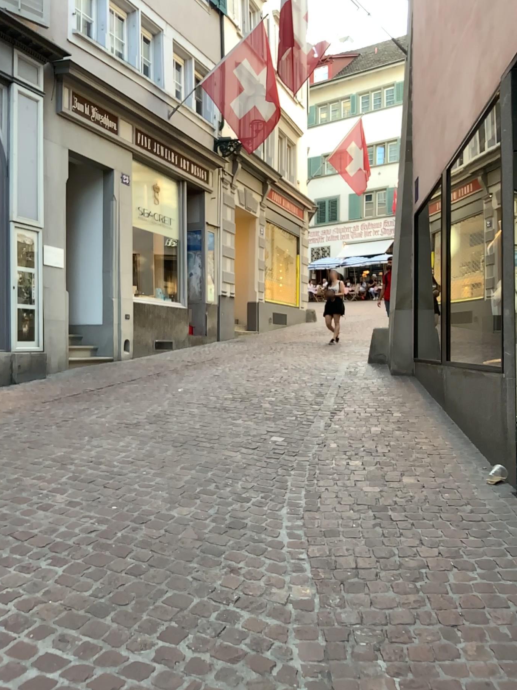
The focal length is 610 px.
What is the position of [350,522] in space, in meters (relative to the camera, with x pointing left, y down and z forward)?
(-0.48, 0.91, 3.13)

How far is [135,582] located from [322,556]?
85cm

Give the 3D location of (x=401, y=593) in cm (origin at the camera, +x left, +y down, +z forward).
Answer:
(-57, 99, 243)

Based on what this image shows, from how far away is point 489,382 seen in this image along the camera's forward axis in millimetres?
4152

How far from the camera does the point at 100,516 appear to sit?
3082mm

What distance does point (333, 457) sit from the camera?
428 cm

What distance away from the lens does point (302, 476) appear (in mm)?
3866

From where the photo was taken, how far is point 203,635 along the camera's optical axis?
83.2 inches

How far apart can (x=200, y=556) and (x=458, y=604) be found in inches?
43.2

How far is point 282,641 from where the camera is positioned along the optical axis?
2115 mm

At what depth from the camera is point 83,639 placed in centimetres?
204

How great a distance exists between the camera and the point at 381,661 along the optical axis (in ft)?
6.60

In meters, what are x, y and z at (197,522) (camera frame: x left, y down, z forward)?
(0.31, 0.90, 3.09)

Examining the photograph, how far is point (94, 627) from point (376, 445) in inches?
111

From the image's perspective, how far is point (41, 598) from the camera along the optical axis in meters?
2.27

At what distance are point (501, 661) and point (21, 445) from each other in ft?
11.0

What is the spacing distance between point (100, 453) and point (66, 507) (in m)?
0.97

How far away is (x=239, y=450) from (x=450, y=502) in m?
1.57
